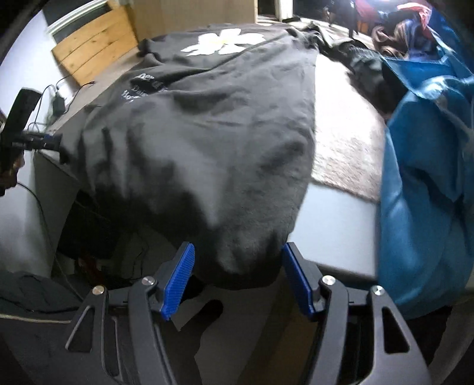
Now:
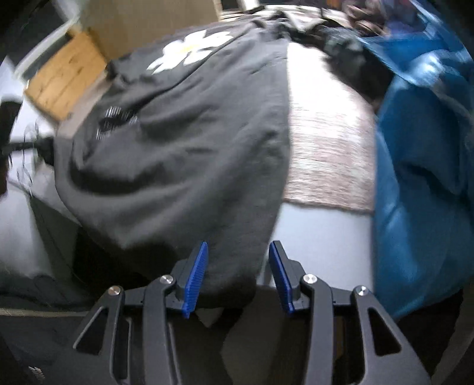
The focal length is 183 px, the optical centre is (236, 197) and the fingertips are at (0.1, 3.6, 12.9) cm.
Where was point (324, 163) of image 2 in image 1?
[339, 153]
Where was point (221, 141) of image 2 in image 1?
[250, 119]
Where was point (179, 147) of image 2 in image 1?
[209, 118]
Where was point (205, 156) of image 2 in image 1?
[235, 129]
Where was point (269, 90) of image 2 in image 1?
[297, 86]
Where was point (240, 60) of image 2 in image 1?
[273, 59]
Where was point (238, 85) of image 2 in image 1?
[270, 78]
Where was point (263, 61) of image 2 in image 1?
[294, 63]
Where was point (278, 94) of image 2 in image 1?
[305, 90]
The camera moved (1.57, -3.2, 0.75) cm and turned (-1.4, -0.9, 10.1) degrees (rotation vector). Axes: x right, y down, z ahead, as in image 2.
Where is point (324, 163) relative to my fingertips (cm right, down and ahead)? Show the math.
In image 1: (339, 153)
Lens distortion: too large to triangulate
Depth ≈ 13.5 cm
Right of the camera ≈ 7.2 cm
Down from the camera ≈ -2.8 cm
Offset = (right, down, depth) - fingertips = (7.2, -2.8, 13.5) - (0.1, 3.6, 12.9) = (7.1, -6.4, 0.6) cm
Between the fingers? no
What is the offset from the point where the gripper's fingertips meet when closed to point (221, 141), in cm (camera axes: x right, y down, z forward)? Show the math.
In image 1: (250, 119)
Lens distortion: too large to triangulate
Depth ≈ 15.5 cm
Right of the camera ≈ -1.3 cm
Down from the camera ≈ -4.9 cm
Offset = (right, down, depth) - fingertips = (-1.3, -4.9, 15.5) - (0.1, 3.6, 12.9) = (-1.4, -8.5, 2.6) cm
Between the fingers? no
